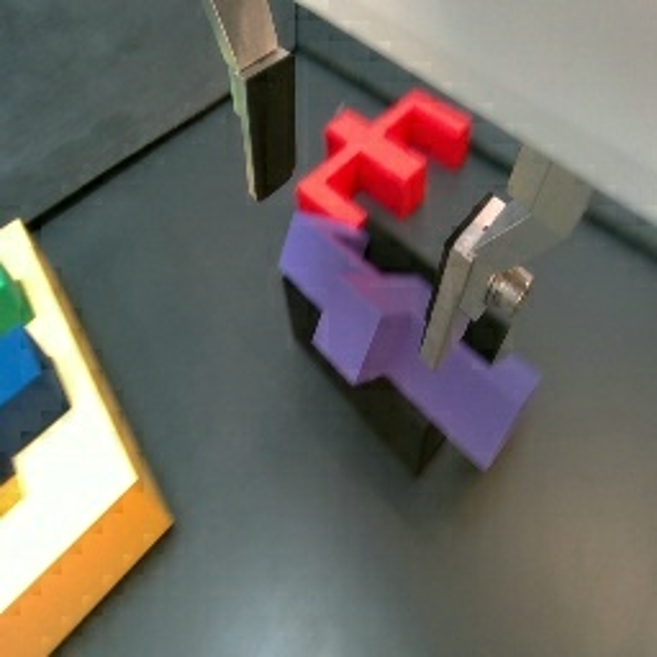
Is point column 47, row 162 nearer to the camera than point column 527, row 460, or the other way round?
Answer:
point column 527, row 460
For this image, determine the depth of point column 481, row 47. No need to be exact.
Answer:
~7 cm
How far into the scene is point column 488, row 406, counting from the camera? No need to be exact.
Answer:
~19 cm
